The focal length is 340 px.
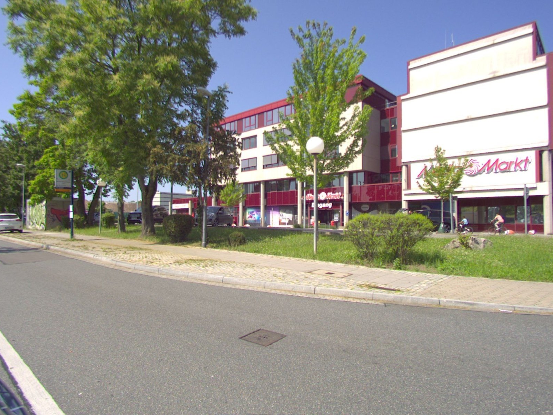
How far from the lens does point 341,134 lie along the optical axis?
1231 centimetres

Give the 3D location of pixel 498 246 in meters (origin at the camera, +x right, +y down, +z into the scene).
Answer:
(6.66, 1.15, 10.65)

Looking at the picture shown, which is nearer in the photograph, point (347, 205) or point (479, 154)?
point (479, 154)

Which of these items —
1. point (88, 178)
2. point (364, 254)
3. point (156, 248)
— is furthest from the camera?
point (88, 178)

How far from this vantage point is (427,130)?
37.8 m

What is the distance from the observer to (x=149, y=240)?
16824 mm

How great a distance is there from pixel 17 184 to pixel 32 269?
116 ft

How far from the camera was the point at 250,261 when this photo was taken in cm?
972

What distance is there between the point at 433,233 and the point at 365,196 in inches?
1401

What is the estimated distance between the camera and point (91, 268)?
908cm

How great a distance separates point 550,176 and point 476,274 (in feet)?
99.8

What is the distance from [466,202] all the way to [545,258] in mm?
32377

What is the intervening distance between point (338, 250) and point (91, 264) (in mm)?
7446

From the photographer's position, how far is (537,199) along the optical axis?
106 ft

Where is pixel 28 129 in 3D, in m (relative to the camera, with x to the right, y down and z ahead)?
(-21.98, -6.68, 29.61)

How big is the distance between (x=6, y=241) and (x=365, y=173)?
36472mm

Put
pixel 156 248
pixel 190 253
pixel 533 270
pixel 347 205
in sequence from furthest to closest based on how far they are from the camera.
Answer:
pixel 347 205
pixel 156 248
pixel 190 253
pixel 533 270

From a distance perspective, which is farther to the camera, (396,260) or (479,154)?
(479,154)

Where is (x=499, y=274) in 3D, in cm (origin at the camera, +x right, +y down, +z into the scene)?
(479, 140, 764)

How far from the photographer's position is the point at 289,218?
52.6m

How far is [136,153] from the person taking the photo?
50.5ft

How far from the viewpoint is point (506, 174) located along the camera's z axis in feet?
108
